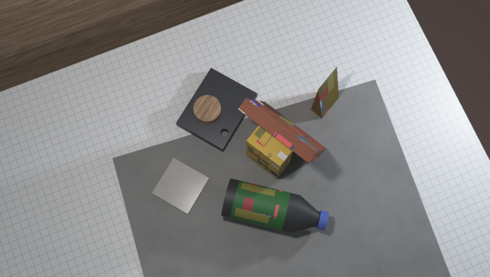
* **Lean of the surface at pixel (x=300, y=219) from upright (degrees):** 55
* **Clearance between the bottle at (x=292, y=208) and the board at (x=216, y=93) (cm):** 5
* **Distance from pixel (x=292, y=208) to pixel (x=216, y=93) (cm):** 24
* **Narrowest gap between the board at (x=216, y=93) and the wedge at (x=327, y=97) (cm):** 10
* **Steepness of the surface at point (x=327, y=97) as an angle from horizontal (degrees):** 78
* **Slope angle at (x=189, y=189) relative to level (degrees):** 0
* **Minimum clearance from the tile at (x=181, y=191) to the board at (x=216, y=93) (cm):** 5
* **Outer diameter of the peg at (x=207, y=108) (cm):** 5
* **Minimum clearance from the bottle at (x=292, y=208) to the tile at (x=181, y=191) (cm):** 4
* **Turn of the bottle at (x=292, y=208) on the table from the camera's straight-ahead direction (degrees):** 76
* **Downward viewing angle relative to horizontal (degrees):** 76
